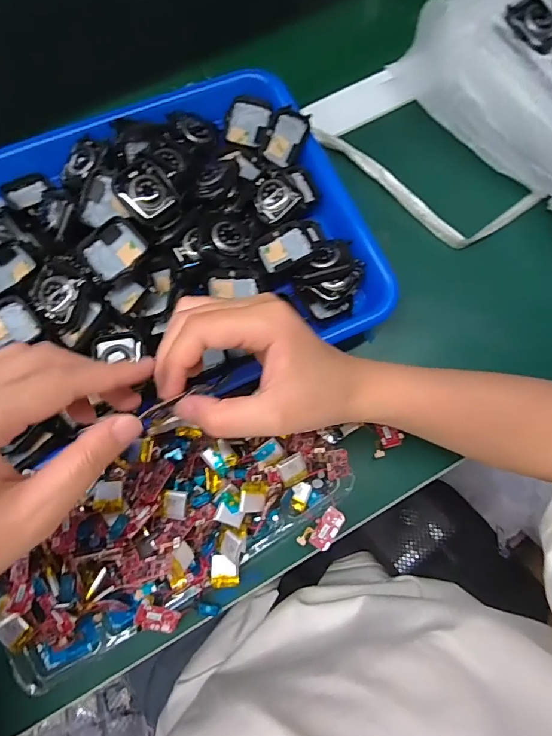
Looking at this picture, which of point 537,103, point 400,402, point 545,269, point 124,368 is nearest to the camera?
point 124,368

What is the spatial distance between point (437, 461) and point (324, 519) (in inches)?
3.80

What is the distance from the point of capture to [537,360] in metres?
0.437

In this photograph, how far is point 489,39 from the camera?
0.365 meters

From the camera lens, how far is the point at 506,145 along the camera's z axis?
0.388 m

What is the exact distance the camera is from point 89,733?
0.723m

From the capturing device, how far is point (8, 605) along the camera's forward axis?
0.282 meters

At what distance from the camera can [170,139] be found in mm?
350

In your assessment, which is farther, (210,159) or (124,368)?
(210,159)

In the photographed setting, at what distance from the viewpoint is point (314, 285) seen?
336 millimetres

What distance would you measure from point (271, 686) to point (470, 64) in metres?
0.489

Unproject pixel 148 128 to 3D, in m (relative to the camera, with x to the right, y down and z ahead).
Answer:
(-0.096, -0.180, 0.345)

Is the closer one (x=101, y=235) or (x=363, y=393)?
(x=363, y=393)

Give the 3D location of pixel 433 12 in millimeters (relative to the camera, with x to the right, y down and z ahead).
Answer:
(128, -288, 381)

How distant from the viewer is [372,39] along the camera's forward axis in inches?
34.81

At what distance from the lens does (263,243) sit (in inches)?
13.70

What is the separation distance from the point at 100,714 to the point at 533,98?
1007 millimetres

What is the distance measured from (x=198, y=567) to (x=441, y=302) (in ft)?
1.182

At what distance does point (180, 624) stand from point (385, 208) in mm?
421

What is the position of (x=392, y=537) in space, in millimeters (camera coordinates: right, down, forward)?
(113, 166, 433)

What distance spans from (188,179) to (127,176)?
4.6cm

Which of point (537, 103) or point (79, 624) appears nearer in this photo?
point (79, 624)

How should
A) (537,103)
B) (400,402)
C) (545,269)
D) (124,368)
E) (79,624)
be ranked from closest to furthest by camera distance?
(124,368) < (400,402) < (79,624) < (537,103) < (545,269)
